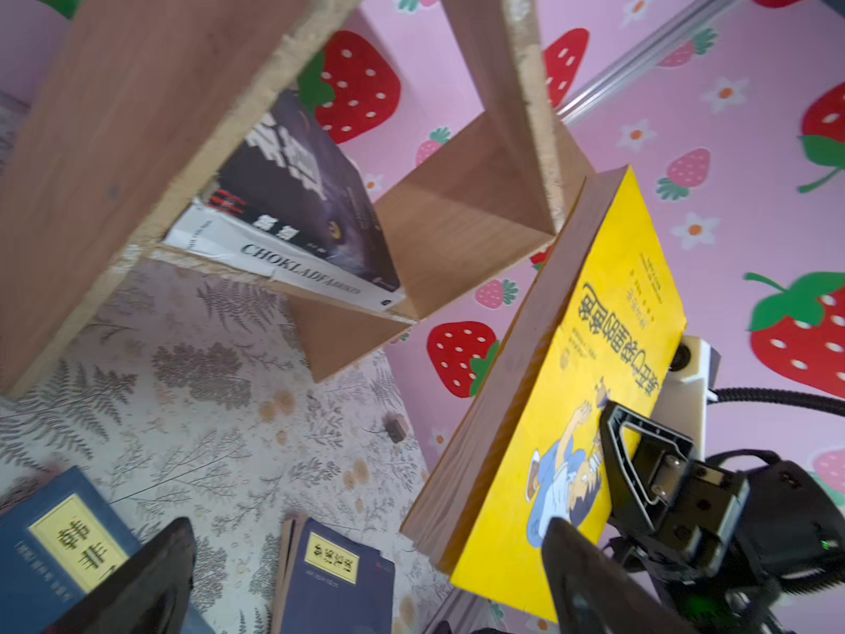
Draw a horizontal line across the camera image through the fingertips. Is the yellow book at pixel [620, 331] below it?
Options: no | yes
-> no
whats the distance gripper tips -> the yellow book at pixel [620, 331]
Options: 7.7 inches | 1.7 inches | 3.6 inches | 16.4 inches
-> 7.7 inches
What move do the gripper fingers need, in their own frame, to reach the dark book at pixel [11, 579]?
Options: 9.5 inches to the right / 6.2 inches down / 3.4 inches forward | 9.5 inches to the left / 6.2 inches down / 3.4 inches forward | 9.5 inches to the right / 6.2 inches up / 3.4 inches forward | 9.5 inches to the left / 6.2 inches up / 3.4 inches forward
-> 9.5 inches to the left / 6.2 inches down / 3.4 inches forward
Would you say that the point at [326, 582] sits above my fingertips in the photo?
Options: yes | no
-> no
